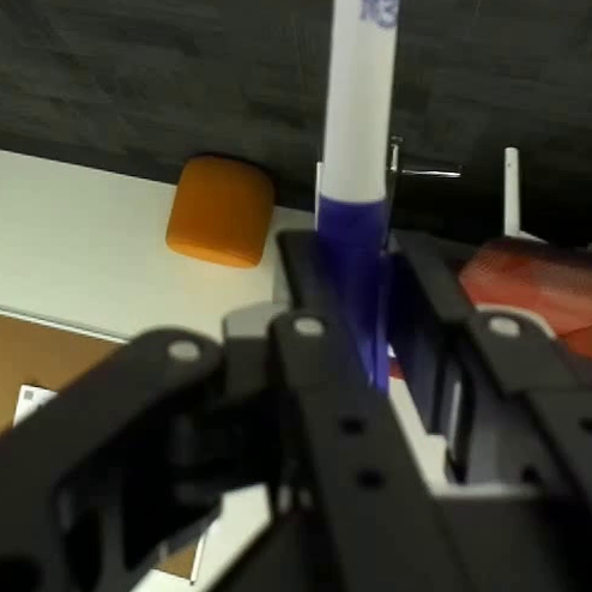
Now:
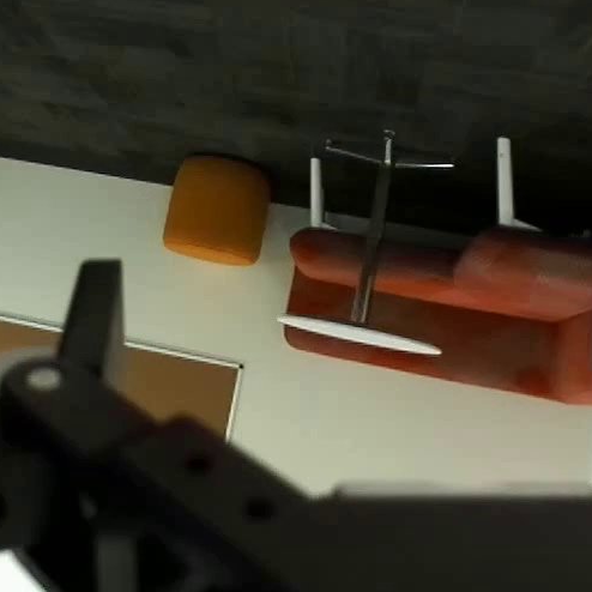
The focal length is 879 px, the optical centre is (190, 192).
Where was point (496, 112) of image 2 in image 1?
[505, 121]
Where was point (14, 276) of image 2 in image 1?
[15, 270]
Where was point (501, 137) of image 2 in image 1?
[509, 147]
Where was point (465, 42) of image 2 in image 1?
[476, 50]
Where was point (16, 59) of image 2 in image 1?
[23, 53]
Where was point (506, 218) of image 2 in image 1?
[511, 229]
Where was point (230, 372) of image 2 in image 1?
hidden
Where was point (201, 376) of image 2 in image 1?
hidden
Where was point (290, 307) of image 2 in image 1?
hidden
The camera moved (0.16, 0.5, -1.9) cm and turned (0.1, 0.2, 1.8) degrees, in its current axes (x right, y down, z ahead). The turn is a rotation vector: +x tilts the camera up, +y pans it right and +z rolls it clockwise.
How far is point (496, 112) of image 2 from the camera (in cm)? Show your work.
In image 1: (505, 121)
Lens distortion: small
Corrected for the turn = (505, 121) rotated by (-0.1, -0.2, -1.8) degrees = (499, 113)
Parallax in x = 499 − 496 = 3 px, too small to triangulate
Depth by eye ≈ 331.8 cm
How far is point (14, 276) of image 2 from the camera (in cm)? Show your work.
In image 1: (15, 270)
Lens distortion: small
Corrected for the turn = (15, 270) rotated by (-0.1, -0.2, -1.8) degrees = (14, 277)
Parallax in y = 277 − 276 = 1 px, too small to triangulate
Depth by eye ≈ 602.5 cm
